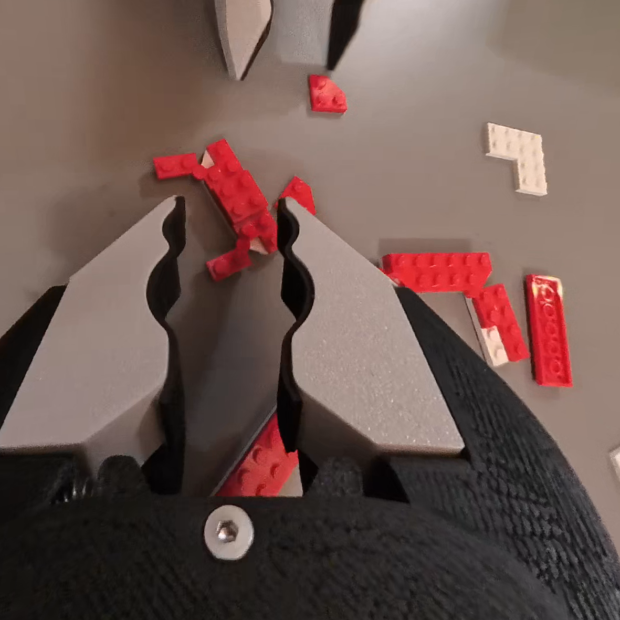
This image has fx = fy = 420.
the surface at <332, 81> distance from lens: 18 cm
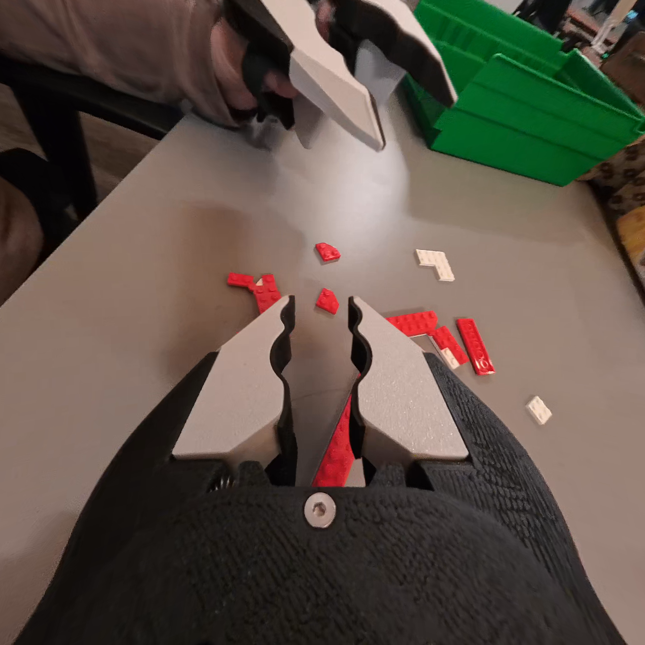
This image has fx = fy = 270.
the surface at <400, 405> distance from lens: 8 cm
